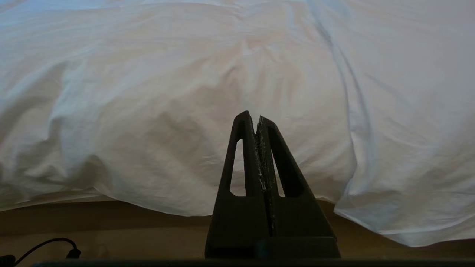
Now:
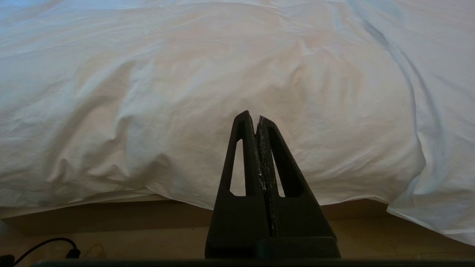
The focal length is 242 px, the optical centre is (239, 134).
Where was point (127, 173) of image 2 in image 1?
[65, 174]
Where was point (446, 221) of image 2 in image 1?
[382, 222]
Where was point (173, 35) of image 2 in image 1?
[117, 36]
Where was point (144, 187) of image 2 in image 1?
[93, 188]
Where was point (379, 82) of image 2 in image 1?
[316, 82]
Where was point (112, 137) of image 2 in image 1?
[46, 138]
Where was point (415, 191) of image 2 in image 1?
[350, 192]
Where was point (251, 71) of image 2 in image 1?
[183, 71]
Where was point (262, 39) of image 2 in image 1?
[206, 40]
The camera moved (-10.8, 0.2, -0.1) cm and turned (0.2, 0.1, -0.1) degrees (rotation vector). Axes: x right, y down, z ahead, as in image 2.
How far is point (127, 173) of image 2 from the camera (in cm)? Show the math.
Match in image 1: (65, 174)
Lens distortion: small
With the camera's turn undone = (65, 174) rotated by (-0.2, -0.1, 0.1) degrees = (64, 175)
Shift in x = 64 - 127 = -63 px
Pixels from centre = 64 - 239 = -175 px
Depth = (focal length × move right - pixels from centre × move ahead) / shift = (242 × (-10.8) - (-175) × (-0.1)) / (-63) = (-2613.6 - 17.5) / (-63) = -2631.1 / (-63) = 41.8 cm
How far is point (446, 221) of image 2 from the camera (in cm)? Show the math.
Match in image 1: (382, 222)
Lens distortion: small
With the camera's turn undone = (382, 222) rotated by (-0.2, -0.1, 0.1) degrees = (381, 223)
Shift in x = 381 - 446 = -65 px
Pixels from centre = 381 - 239 = 142 px
Depth = (focal length × move right - pixels from centre × move ahead) / shift = (242 × (-10.8) - 142 × (-0.1)) / (-65) = (-2613.6 - (-14.2)) / (-65) = -2599.4 / (-65) = 40.0 cm
